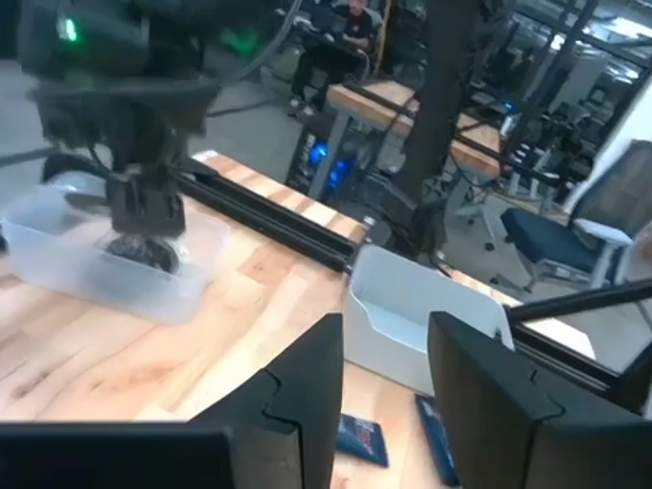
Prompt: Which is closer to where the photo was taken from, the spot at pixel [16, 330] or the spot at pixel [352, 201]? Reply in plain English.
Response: That's the spot at pixel [16, 330].

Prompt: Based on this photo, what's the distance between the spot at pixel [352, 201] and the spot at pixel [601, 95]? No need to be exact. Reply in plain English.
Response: Straight line: 2.21 meters.

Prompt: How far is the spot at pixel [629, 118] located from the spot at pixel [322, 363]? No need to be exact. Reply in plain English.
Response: I'd say 4.10 meters.

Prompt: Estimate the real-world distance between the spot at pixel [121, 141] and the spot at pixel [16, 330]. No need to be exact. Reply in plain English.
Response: Approximately 0.19 meters.

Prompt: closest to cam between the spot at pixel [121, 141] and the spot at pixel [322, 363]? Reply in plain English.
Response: The spot at pixel [322, 363] is closer to the camera.

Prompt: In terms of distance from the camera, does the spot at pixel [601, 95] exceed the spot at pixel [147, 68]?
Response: Yep

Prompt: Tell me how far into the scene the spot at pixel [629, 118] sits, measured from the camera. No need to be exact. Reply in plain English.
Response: It's 3.27 meters away.

